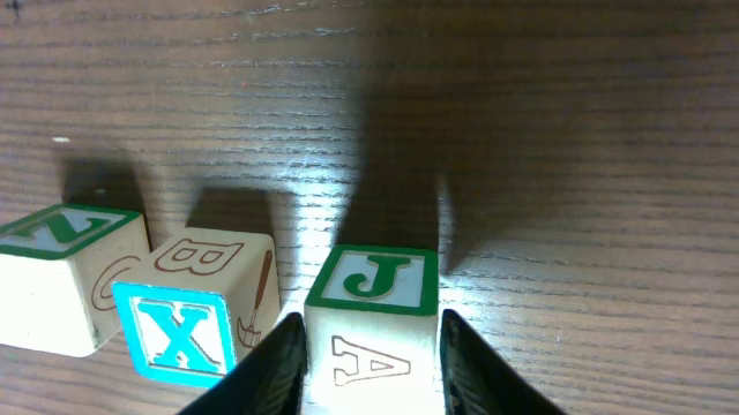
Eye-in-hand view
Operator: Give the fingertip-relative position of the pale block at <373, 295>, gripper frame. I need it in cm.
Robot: right: 0.2cm / up: 1.6cm / back: 0.1cm
